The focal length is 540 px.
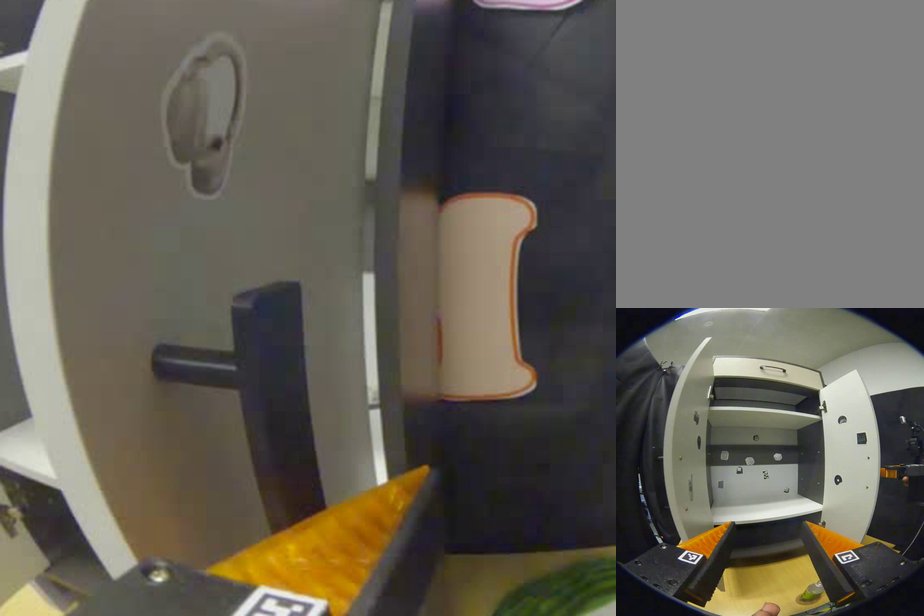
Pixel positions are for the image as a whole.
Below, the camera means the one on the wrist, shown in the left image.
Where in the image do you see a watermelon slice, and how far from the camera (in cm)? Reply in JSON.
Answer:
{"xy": [578, 613], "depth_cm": 46.5}

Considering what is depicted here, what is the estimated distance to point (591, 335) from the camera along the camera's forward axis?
0.637 meters

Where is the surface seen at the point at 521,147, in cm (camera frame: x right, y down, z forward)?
(25.9, -23.1, 59.9)

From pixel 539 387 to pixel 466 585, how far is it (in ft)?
1.333

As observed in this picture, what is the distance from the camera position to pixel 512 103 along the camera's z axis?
0.587 meters

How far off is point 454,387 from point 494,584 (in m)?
0.393

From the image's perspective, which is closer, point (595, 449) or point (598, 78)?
point (598, 78)

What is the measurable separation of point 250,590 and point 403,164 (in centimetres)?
27.4

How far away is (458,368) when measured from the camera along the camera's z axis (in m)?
0.700

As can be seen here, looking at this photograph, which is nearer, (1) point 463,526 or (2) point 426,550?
(2) point 426,550

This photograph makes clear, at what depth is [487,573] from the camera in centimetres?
75.0

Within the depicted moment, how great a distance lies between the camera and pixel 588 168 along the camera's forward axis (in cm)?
58.0

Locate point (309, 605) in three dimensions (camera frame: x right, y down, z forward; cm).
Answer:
(-0.7, 6.1, 8.5)

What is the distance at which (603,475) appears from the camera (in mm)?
690

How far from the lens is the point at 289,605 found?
8.5 centimetres

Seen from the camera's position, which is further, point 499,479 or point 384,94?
point 499,479

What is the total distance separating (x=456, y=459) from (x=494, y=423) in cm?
9.1

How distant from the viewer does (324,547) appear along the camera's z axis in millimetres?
114
